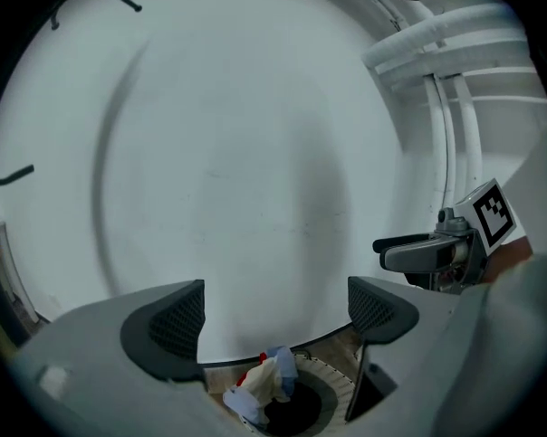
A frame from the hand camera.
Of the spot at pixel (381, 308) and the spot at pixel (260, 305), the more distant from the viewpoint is the spot at pixel (260, 305).
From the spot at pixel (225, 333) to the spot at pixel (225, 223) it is 54.2 cm.
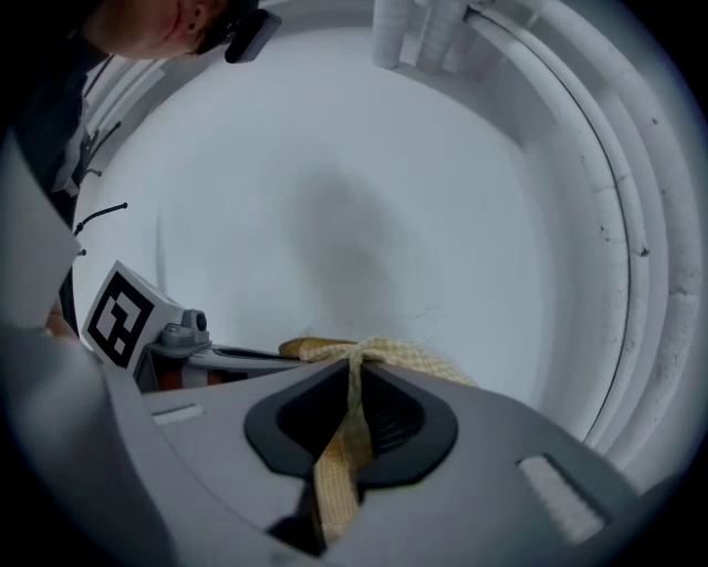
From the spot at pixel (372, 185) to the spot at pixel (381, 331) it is 40.1 cm.
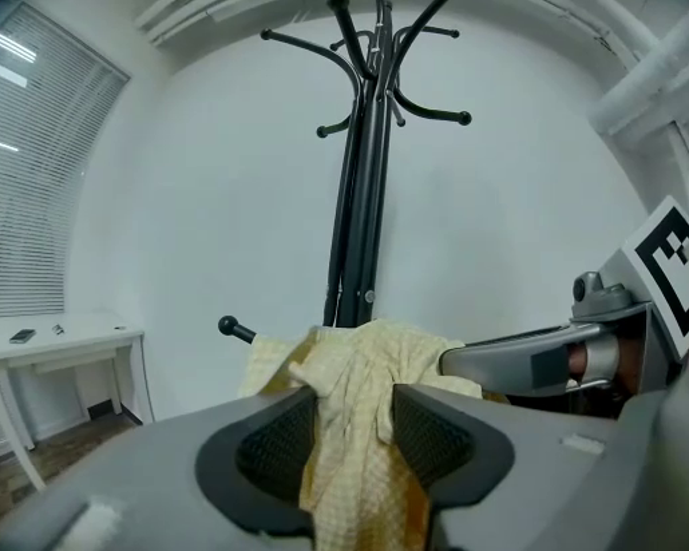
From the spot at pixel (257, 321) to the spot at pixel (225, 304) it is 15.1 cm.
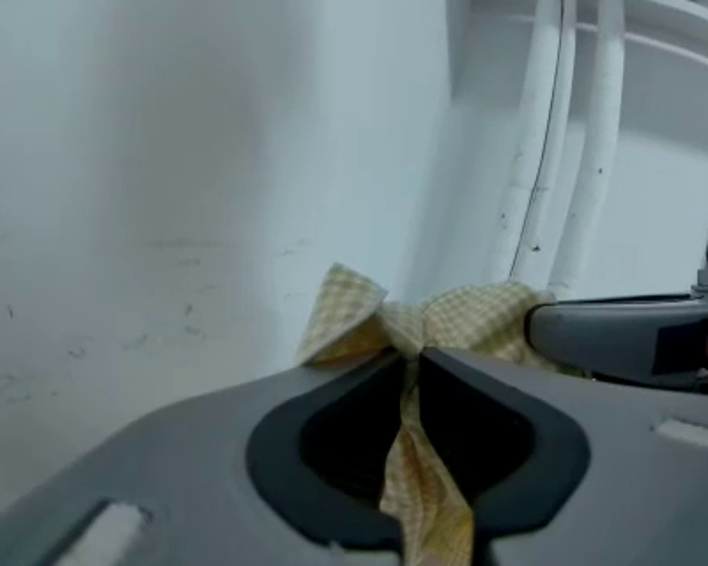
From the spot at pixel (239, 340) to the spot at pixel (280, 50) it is 41.3 cm.
